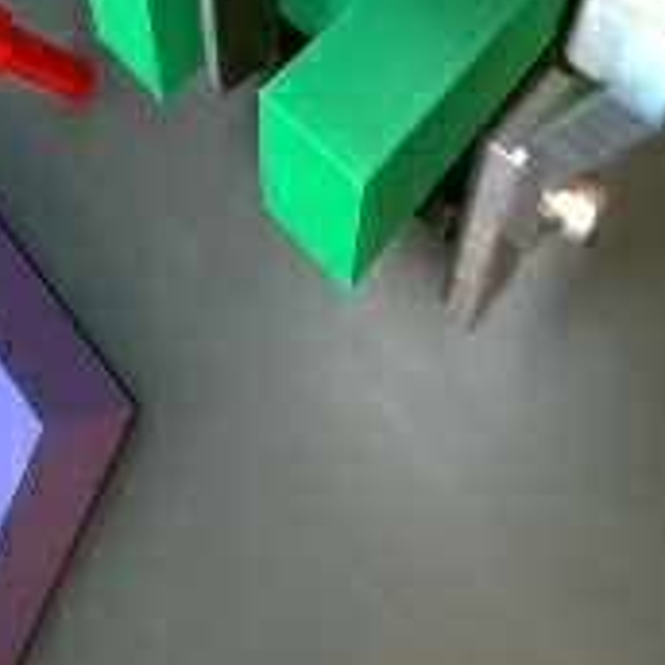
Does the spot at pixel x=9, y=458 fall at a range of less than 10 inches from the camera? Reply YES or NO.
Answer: YES
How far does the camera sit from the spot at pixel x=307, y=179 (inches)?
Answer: 5.4
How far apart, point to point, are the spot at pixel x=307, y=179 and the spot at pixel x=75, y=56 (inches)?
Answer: 7.0
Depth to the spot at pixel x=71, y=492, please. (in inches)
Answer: 9.7
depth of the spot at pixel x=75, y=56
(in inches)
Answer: 10.2
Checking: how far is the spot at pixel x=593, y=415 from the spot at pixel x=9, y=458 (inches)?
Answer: 7.9
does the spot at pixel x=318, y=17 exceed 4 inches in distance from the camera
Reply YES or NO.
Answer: YES
